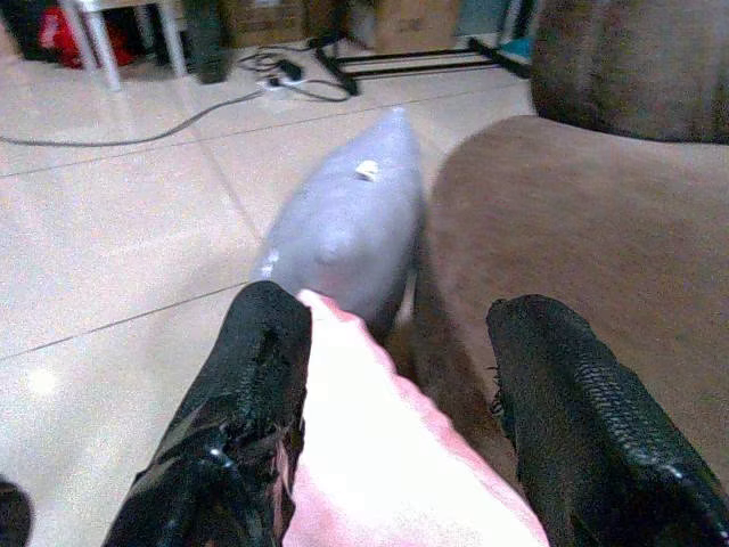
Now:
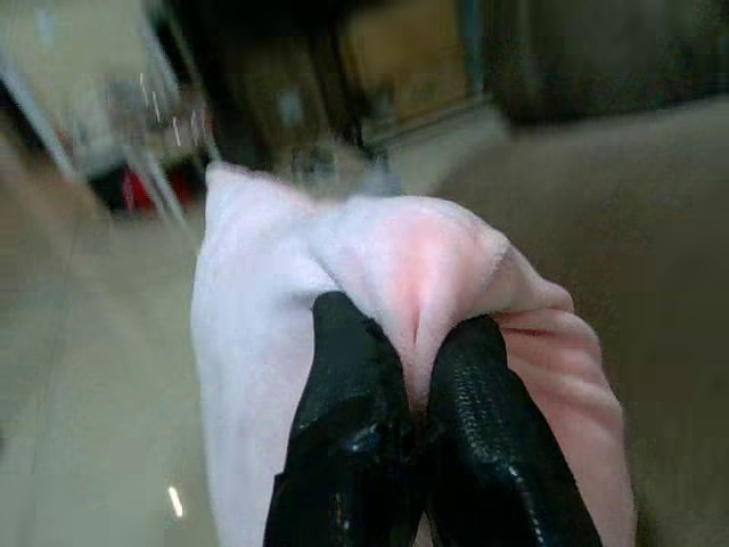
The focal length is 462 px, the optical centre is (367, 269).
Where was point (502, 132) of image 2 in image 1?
[535, 122]
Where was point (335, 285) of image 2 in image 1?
moved
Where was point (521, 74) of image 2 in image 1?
[572, 69]
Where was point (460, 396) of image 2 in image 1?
on the gripper
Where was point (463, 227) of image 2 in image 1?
moved
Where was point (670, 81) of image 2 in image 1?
[695, 120]
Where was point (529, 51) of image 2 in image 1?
[589, 49]
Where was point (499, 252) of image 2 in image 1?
moved
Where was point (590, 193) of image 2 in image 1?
[635, 220]
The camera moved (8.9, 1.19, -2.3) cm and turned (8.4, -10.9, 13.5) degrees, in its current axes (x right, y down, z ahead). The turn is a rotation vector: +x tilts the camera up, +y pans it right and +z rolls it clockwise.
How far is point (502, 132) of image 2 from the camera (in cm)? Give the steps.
In image 1: (535, 122)
Lens distortion: small
Corrected for the turn = (535, 122) rotated by (-8.4, 10.9, -13.5) degrees = (598, 138)
Shift in x = 598 − 502 = 96 px
Pixels from centre = 598 − 367 = 231 px
Depth = (focal length × move right − pixels from centre × move ahead) / shift = (462 × 8.9 − 231 × (-2.3)) / 96 = (4111.8 − (-531.3)) / 96 = 4643.1 / 96 = 48.4 cm
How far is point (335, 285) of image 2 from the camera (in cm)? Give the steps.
In image 1: it moved, so can't triangulate
Estimated depth ≈ 9.2 cm
